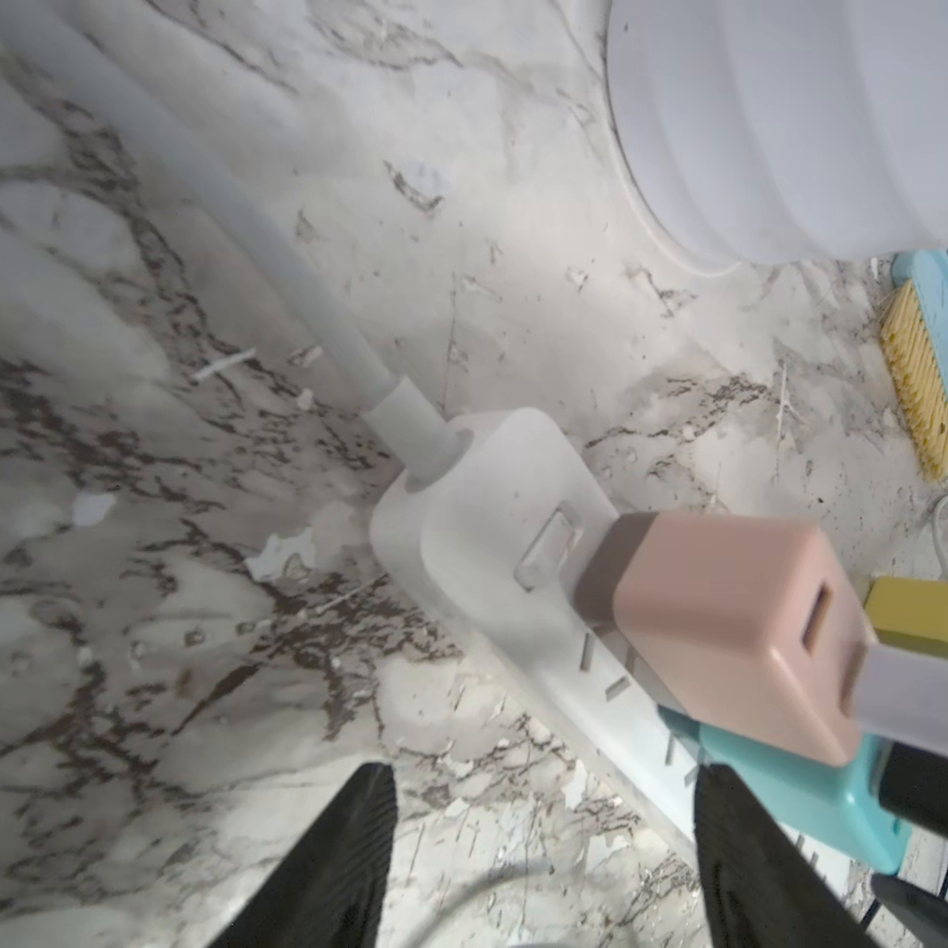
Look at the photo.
how much sideways and how much vertical for the gripper to target the teal charger @ [820, 798]
Reply in plain English.
Move 54 mm right and 10 mm down.
Shift the hand to face the white power strip @ [488, 541]: how much over and up or down? Reply in plain English.
About 10 mm left and 33 mm up.
What forward advance puts the fingertips level with the white power strip @ [488, 541]? Reply in plain English.
About 24 mm.
